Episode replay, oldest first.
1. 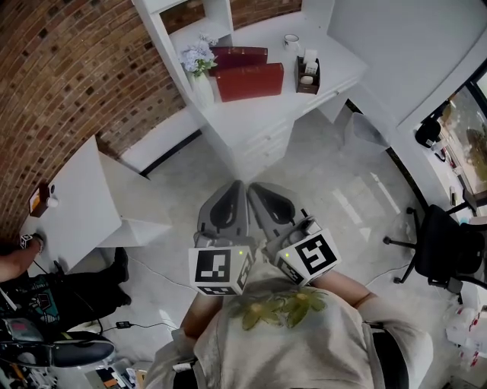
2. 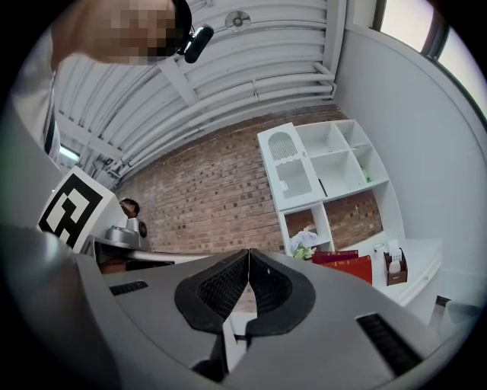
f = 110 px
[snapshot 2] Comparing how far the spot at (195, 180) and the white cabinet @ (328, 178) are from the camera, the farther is the spot at (195, 180).
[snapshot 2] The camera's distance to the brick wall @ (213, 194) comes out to 120.9 centimeters.
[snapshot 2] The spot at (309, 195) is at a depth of 68.7 centimeters.
